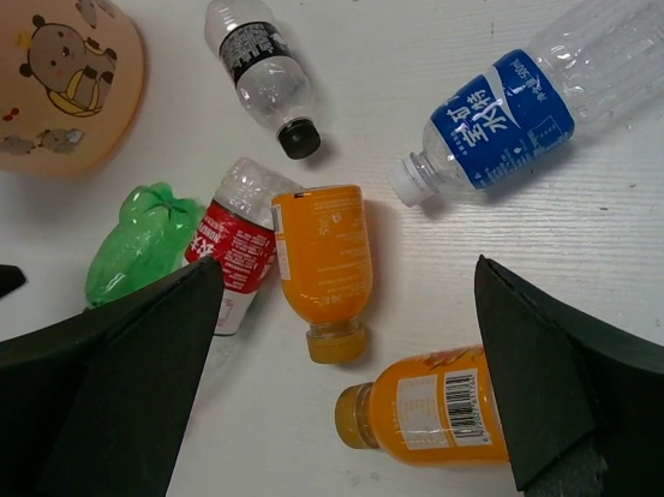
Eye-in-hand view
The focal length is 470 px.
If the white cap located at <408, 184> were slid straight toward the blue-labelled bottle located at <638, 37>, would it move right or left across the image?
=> Right.
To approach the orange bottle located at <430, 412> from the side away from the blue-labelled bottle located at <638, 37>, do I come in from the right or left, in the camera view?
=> Left.
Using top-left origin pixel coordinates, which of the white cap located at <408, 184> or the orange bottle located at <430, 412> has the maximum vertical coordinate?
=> The orange bottle.
